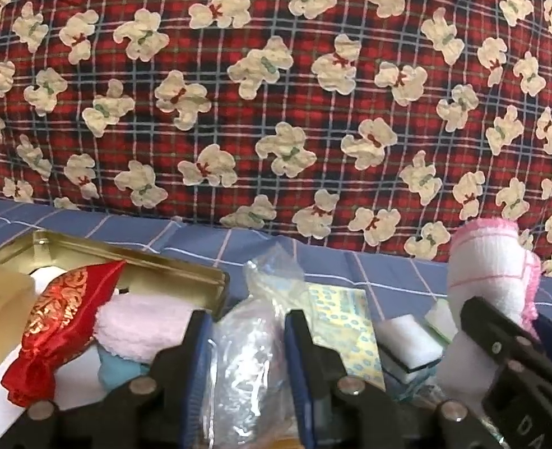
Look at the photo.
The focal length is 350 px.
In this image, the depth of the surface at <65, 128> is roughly 40 centimetres.
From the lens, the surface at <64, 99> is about 39 centimetres away.
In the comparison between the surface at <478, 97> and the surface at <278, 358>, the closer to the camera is the surface at <278, 358>.
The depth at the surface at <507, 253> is 14 centimetres.
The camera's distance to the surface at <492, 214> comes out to 48 centimetres.
